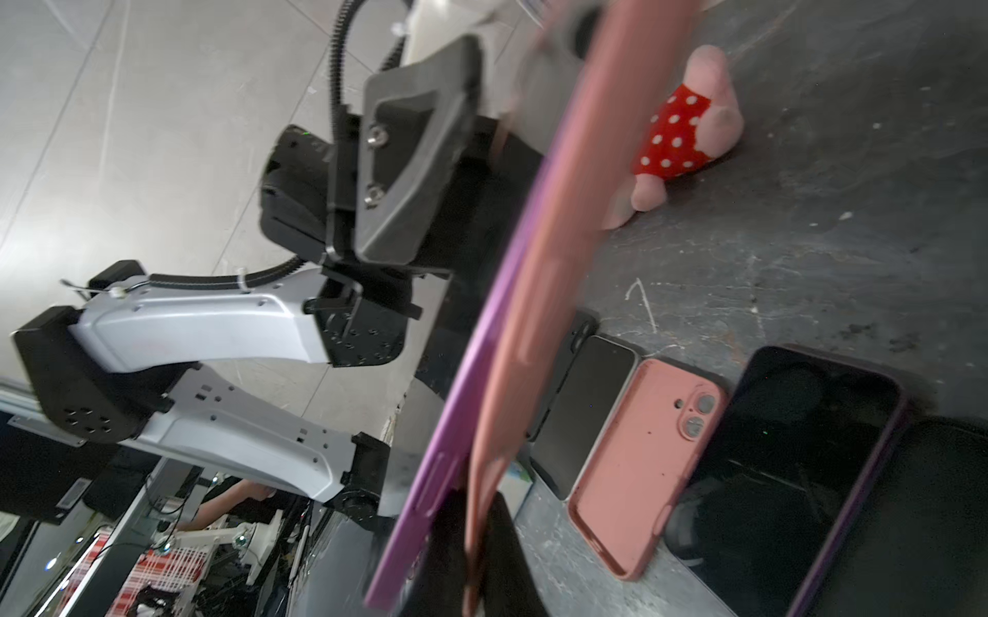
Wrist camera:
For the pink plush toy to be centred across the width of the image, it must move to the left.
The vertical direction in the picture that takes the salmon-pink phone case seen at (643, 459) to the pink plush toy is up.
